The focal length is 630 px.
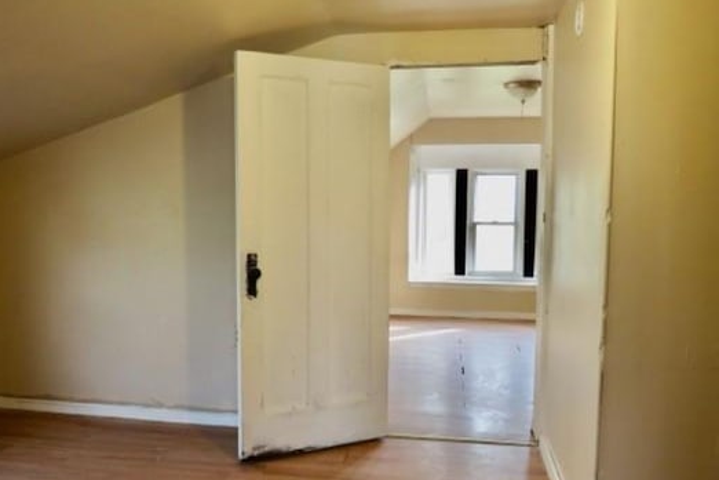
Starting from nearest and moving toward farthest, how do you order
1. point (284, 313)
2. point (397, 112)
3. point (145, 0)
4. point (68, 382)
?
point (145, 0), point (284, 313), point (68, 382), point (397, 112)

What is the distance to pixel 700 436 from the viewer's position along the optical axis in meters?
1.87

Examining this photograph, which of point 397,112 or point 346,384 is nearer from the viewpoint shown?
point 346,384

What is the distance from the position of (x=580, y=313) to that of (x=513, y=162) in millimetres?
4625

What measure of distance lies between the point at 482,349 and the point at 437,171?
2.30 m

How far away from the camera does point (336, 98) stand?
9.95 feet

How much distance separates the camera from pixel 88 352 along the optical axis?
353cm

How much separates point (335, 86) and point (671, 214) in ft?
5.52

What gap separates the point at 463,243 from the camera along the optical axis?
22.7ft

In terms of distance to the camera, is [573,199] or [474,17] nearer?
[573,199]

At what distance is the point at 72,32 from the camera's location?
2.26 m

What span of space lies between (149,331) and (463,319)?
3.92m

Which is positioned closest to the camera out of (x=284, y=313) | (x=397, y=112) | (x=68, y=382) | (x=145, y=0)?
(x=145, y=0)

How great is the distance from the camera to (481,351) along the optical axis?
17.3 feet

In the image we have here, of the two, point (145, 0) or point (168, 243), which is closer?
point (145, 0)

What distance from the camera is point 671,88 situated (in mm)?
1858

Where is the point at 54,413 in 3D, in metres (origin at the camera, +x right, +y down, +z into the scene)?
(-1.77, 1.00, 3.57)

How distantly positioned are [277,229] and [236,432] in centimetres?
120

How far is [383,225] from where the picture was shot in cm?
317

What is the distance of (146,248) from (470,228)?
420cm

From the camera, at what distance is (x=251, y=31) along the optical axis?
2.84 meters

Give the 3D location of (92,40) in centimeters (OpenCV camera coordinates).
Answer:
(-101, -76, 239)

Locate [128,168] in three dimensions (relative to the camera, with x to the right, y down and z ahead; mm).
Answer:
(-1262, -387, 3415)
